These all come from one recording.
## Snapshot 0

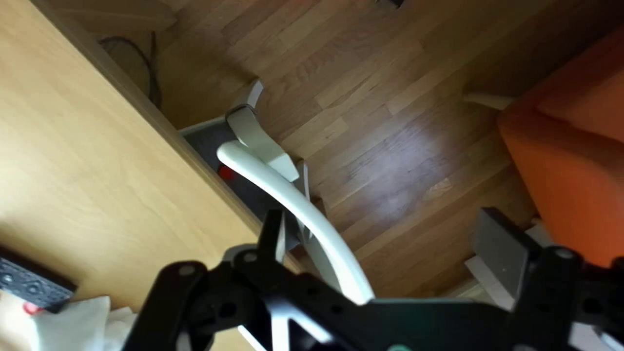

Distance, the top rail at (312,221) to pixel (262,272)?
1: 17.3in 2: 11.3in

2

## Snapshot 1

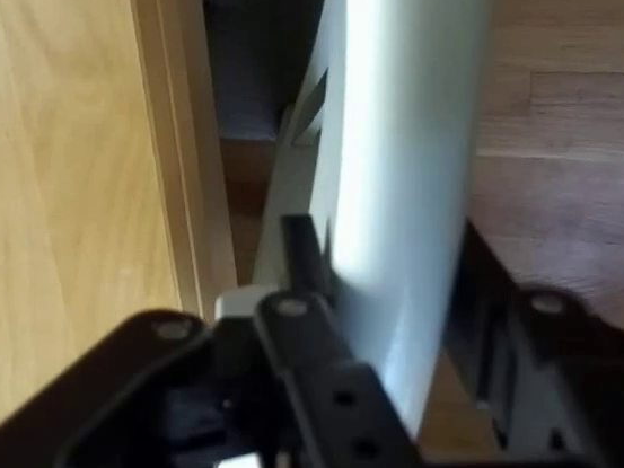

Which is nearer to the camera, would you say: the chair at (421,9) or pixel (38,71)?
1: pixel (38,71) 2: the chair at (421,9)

2

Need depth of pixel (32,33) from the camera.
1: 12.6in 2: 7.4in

1

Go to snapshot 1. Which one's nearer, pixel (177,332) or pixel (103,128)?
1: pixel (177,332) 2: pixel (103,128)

1

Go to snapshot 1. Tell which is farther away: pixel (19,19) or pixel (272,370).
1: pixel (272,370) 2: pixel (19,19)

2

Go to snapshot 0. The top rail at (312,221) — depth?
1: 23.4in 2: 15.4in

2

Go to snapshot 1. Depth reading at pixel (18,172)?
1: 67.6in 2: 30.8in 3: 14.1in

3

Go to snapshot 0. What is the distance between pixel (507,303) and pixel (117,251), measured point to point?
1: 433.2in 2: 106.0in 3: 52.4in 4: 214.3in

3

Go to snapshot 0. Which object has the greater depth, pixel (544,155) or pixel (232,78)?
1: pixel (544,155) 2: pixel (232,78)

2

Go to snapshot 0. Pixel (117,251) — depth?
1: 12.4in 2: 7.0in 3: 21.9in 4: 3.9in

3

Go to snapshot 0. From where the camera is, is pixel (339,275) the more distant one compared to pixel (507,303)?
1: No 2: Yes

1

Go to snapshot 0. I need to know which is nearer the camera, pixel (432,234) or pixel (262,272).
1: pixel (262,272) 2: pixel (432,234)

1

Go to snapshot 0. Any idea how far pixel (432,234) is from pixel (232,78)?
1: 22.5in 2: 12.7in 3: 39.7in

3

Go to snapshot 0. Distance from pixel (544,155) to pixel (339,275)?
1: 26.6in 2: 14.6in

1

